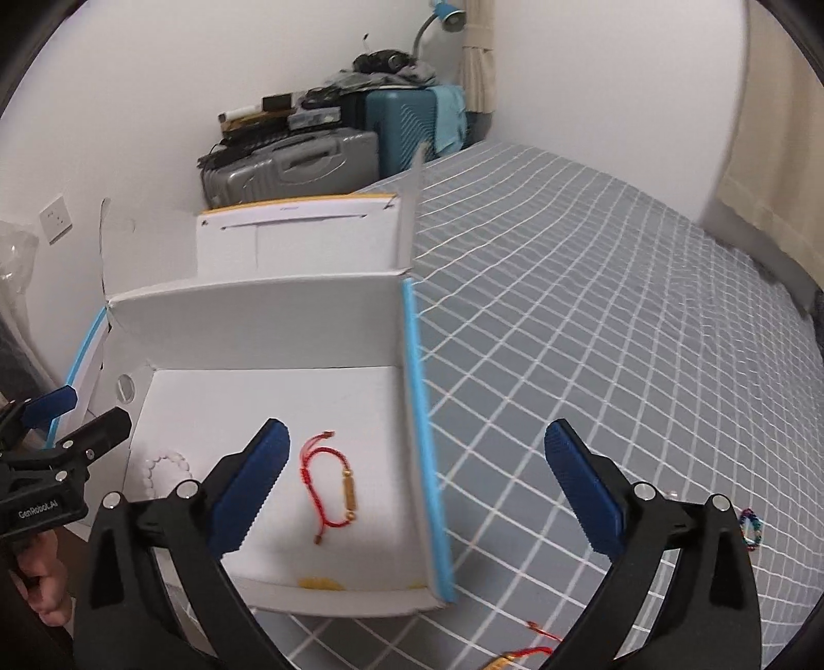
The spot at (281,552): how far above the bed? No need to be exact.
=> About 0 cm
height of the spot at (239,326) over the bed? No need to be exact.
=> About 7 cm
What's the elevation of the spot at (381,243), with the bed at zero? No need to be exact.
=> About 4 cm
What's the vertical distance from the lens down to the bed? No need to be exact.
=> About 27 cm
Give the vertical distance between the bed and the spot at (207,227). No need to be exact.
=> About 8 cm
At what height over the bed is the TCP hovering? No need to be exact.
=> About 15 cm
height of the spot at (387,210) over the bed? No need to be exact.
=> About 8 cm
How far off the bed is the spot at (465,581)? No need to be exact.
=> About 0 cm
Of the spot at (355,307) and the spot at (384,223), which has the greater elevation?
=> The spot at (355,307)
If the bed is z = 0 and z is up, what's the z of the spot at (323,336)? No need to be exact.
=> About 6 cm
